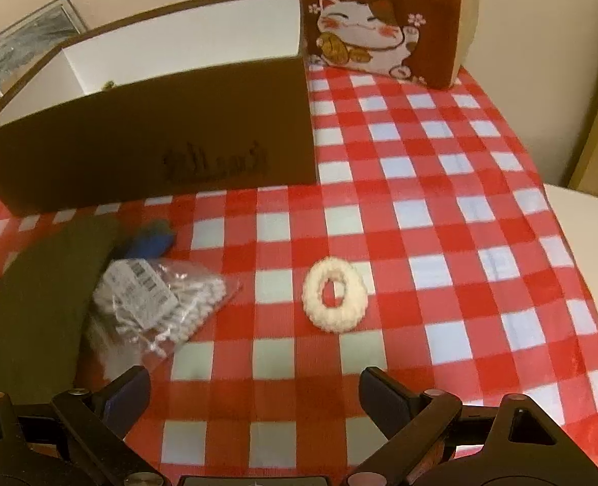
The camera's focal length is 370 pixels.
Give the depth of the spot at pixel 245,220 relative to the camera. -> 30.5 cm
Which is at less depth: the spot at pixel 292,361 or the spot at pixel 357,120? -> The spot at pixel 292,361
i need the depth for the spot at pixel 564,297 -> 22.4 cm
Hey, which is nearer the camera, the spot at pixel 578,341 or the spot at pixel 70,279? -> The spot at pixel 578,341
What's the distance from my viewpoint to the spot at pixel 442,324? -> 23.0 cm
